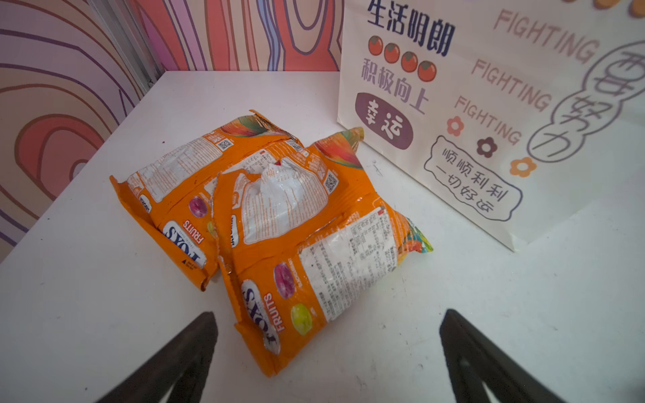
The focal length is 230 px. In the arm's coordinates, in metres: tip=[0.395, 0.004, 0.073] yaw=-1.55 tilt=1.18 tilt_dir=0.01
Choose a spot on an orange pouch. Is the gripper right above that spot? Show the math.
Orange pouch: at (314, 232)
Where the gripper would land: (321, 354)
Error right in the image ≈ -0.004 m
Error up in the image ≈ 0.050 m
Image right, in the arm's axes = (cos(yaw), sin(yaw)) = (cos(-1.55), sin(-1.55)) = (0.021, -1.000)
Image up, in the arm's axes = (-sin(yaw), cos(yaw)) = (1.000, 0.021)
Move = error right × image right + error up × image up = -0.004 × (0.021, -1.000) + 0.050 × (1.000, 0.021) = (0.050, 0.005) m
New position = tip + move = (0.395, 0.004) + (0.050, 0.005) = (0.445, 0.009) m
Distance to move = √(0.050² + 0.005²) = 0.050 m
Lined up (within 0.02 m)? 0.050 ≥ 0.02, so no
